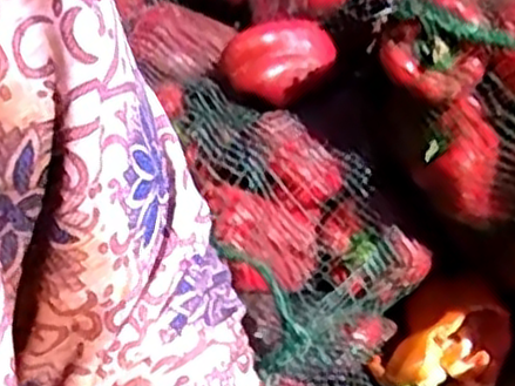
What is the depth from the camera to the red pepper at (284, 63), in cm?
74.1
